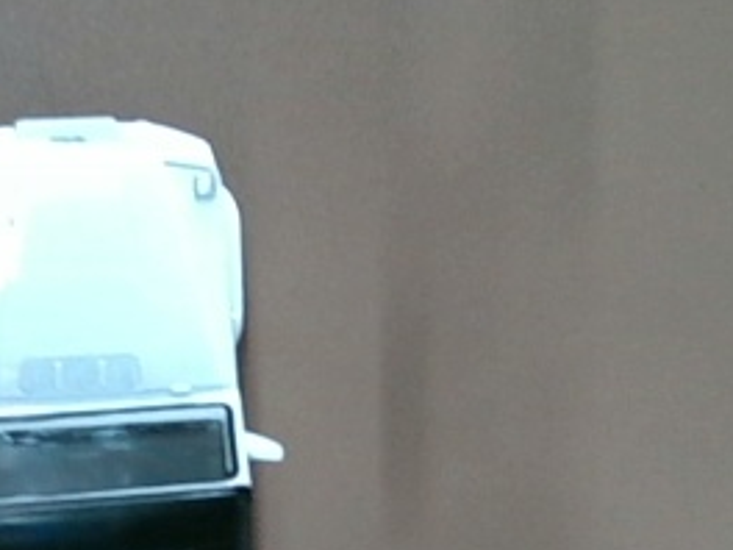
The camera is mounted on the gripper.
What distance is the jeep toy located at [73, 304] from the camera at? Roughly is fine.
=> Around 6 in
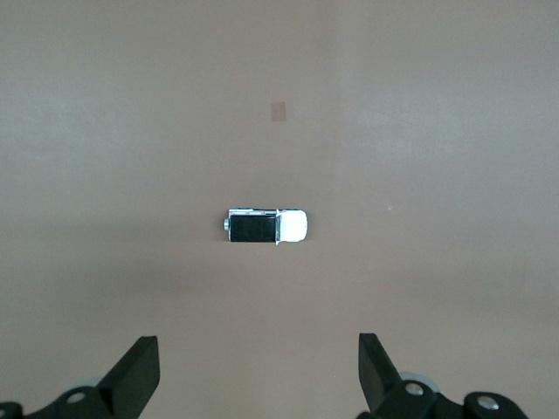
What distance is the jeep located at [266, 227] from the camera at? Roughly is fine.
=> Around 20 in
